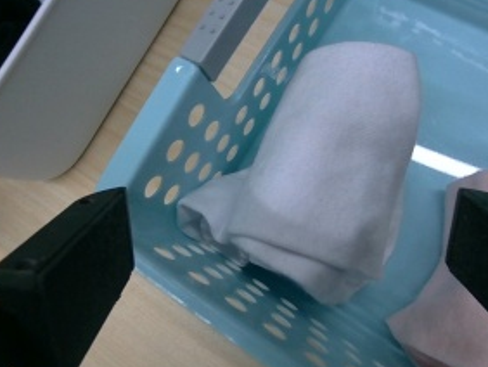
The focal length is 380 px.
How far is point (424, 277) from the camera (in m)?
0.178
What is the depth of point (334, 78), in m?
0.135
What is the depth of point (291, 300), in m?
0.170
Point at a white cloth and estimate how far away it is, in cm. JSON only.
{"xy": [300, 215], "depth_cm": 12.3}
